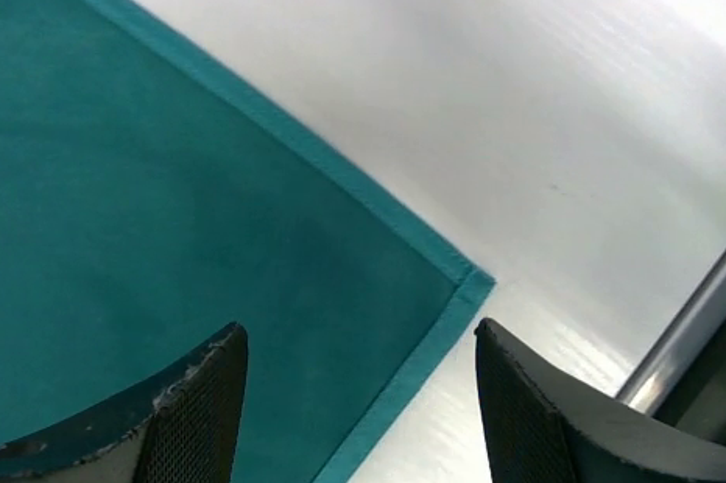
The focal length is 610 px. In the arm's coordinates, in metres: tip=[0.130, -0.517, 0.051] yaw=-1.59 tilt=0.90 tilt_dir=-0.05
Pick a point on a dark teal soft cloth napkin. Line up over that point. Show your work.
Dark teal soft cloth napkin: pixel (81, 200)
Spot straight below the gripper: (352, 322)
Error right in the picture ~ -0.080 m
Error up in the picture ~ 0.036 m
Picture right, in the arm's axes = (cos(yaw), sin(yaw)) = (cos(-1.59), sin(-1.59)) = (-0.019, -1.000)
Picture up, in the arm's axes = (-sin(yaw), cos(yaw)) = (1.000, -0.019)
Move = error right * picture right + error up * picture up = -0.080 * (-0.019, -1.000) + 0.036 * (1.000, -0.019) = (0.038, 0.079) m
New position = tip + move = (0.130, -0.517) + (0.038, 0.079) = (0.168, -0.438) m
Distance to move = sqrt(0.038**2 + 0.079**2) = 0.088 m
Lined up already (within 0.02 m)? 0.088 >= 0.02, so no
